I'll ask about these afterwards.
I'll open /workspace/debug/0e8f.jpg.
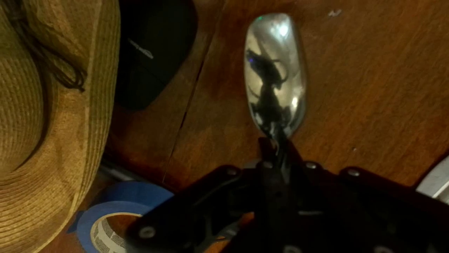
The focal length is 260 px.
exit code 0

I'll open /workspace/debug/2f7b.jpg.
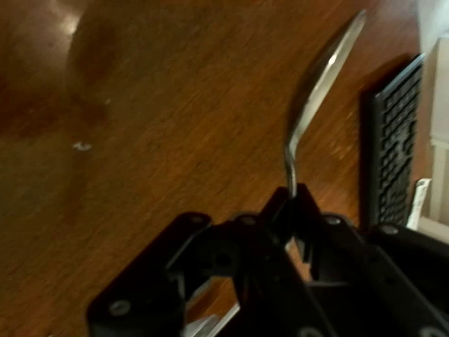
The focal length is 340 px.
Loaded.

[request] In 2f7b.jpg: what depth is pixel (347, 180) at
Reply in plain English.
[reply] The distance between the lens and pixel (347, 180) is 45.2cm.
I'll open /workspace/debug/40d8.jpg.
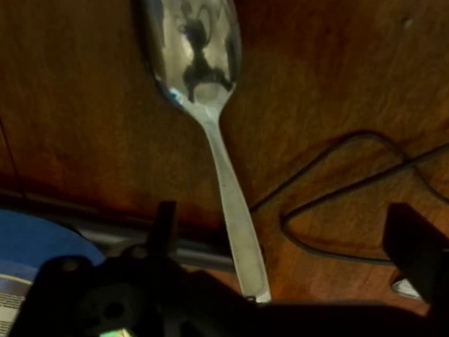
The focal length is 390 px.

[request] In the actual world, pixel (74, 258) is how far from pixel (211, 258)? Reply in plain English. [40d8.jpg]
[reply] The distance from pixel (74, 258) to pixel (211, 258) is 12.7cm.
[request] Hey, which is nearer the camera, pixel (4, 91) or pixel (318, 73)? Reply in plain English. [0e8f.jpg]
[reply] Pixel (4, 91) and pixel (318, 73) differ in depth, and the closer of them is pixel (4, 91).
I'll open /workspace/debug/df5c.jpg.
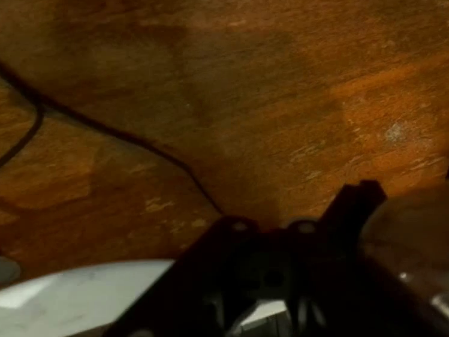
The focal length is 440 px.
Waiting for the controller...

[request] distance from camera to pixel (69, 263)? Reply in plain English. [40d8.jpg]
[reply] The z-distance from the camera to pixel (69, 263) is 10.4cm.
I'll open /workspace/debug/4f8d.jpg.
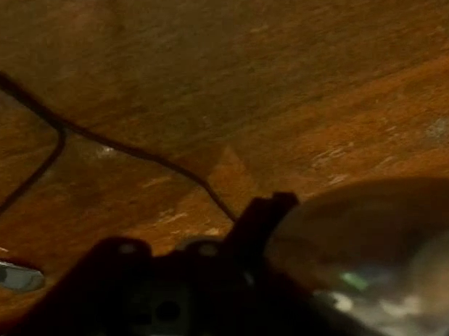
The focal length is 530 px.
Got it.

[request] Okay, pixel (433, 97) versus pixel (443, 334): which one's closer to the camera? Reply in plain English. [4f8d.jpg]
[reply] Pixel (433, 97) and pixel (443, 334) differ in depth, and the closer of them is pixel (443, 334).
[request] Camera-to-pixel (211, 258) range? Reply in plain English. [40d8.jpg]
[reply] The photo places pixel (211, 258) at a depth of 22.6cm.
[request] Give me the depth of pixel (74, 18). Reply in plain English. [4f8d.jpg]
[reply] Pixel (74, 18) appears at a camera distance of 29.5cm.
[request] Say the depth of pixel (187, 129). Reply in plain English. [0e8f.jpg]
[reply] The distance between the camera and pixel (187, 129) comes out to 25.3cm.
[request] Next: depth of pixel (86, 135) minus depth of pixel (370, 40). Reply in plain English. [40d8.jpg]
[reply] Compared with pixel (370, 40), pixel (86, 135) is farther from the lens by 2.6cm.
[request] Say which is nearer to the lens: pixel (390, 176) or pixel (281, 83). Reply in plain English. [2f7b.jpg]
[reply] Out of pixel (390, 176) and pixel (281, 83), closest to the camera is pixel (281, 83).
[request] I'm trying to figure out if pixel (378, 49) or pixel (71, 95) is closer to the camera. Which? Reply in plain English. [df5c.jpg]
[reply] From the camera's viewpoint, the closer of pixel (378, 49) and pixel (71, 95) is pixel (71, 95).
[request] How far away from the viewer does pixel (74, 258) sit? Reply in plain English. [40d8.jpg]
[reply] The depth at pixel (74, 258) is 10.7cm.
